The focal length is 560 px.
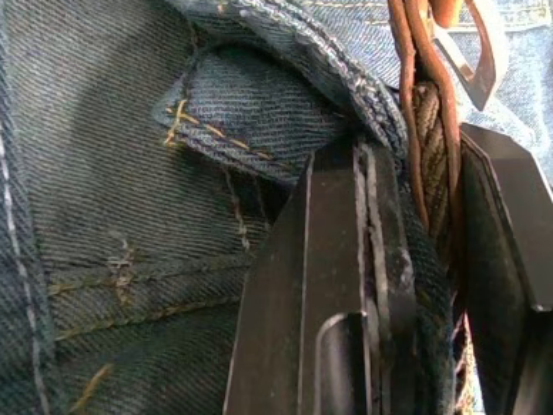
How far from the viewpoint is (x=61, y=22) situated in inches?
3.97

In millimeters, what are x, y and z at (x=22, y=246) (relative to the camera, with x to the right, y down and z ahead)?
(-38, 6, 91)

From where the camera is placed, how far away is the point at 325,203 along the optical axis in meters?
0.072

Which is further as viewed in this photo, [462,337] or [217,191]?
[217,191]

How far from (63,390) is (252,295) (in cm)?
4.0

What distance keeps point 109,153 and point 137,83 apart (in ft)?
0.046

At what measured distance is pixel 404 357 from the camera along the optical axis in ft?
0.215

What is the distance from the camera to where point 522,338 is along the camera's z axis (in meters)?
0.060

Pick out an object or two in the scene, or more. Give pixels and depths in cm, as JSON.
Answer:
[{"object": "silver buckle", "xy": [485, 14], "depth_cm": 8.0}]

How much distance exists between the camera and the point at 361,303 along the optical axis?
61mm

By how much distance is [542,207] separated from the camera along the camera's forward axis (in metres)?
0.067

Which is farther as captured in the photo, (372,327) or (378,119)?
(378,119)

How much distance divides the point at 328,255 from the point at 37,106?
2.33 inches

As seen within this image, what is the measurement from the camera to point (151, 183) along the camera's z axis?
10.2cm

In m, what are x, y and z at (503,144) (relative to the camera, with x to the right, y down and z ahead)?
(0.033, -0.009, 0.078)

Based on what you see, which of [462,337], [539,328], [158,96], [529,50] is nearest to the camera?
[539,328]

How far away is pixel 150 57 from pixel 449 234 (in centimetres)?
6.3

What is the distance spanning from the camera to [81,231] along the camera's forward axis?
0.095 metres
